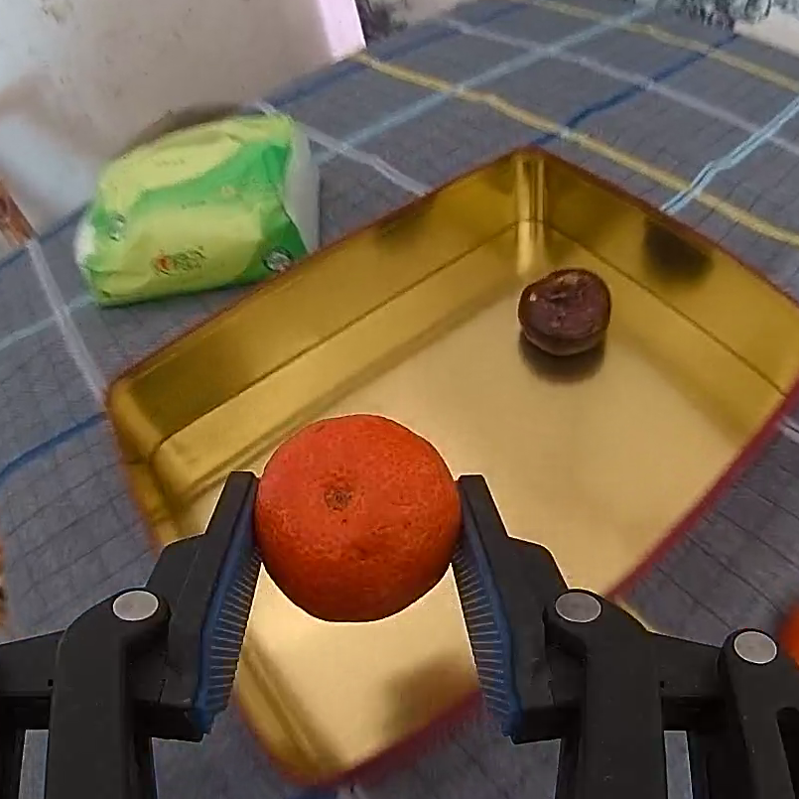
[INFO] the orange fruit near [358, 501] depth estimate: 9.9 cm
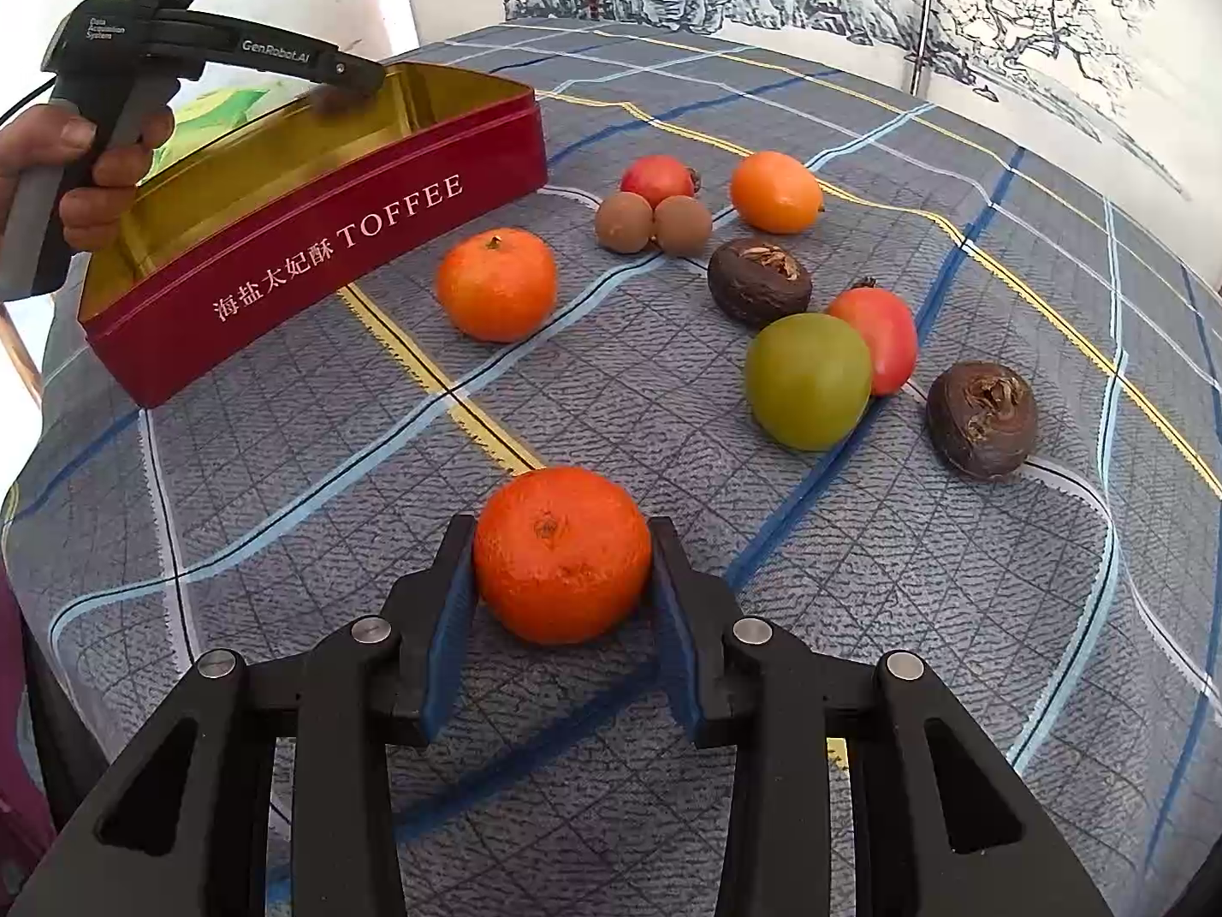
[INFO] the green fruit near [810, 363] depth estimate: 12.4 cm
